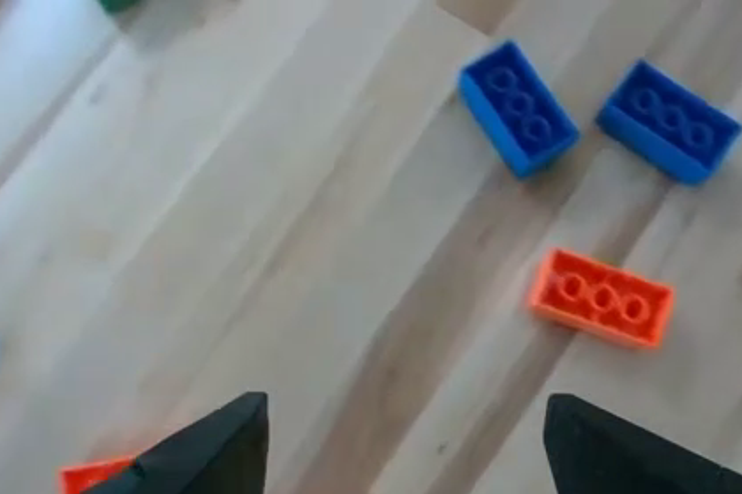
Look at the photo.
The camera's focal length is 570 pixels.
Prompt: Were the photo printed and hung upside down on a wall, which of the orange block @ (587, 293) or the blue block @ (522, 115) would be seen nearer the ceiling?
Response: the orange block

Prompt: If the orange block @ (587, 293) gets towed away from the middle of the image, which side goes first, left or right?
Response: right

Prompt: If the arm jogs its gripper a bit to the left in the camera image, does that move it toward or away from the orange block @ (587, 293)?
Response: away from

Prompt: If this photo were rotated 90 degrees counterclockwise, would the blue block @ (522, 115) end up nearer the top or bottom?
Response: top

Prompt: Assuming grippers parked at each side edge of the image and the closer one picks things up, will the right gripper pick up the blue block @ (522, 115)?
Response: yes

